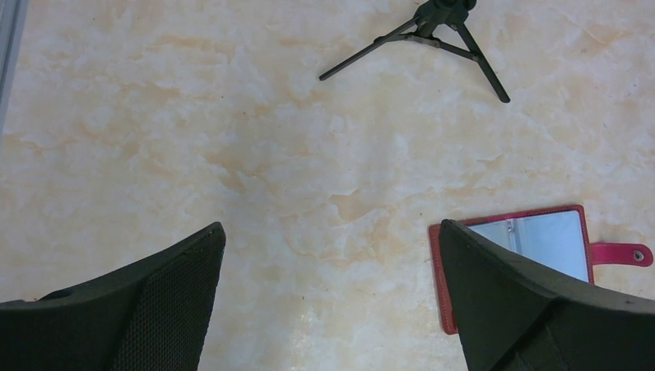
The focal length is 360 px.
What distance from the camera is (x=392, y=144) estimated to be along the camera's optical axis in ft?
1.13

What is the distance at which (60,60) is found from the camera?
0.33m

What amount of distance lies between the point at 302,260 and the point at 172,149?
0.524ft

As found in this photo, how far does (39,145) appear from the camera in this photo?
12.83 inches

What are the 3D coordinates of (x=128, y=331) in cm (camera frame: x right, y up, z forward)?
(-4.4, -3.2, 7.9)

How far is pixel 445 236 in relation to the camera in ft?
0.46

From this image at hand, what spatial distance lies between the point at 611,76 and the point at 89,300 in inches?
18.63

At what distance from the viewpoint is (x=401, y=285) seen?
1.112 ft

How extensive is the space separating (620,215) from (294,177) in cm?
33.4

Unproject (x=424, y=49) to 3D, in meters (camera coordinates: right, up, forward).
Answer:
(0.097, 0.136, 0.352)

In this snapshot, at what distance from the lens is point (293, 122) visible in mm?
341

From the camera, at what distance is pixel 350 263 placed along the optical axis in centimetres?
33.7

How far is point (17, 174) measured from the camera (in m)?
0.32

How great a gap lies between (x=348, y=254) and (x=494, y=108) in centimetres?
20.6

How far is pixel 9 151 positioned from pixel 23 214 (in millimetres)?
58

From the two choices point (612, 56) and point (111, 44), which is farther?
point (612, 56)

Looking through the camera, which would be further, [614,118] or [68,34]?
[614,118]

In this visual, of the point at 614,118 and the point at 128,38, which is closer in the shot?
the point at 128,38

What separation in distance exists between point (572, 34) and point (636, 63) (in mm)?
76

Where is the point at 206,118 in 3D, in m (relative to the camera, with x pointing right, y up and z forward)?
(-0.114, 0.063, 0.336)

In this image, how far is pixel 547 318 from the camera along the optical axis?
0.07 m
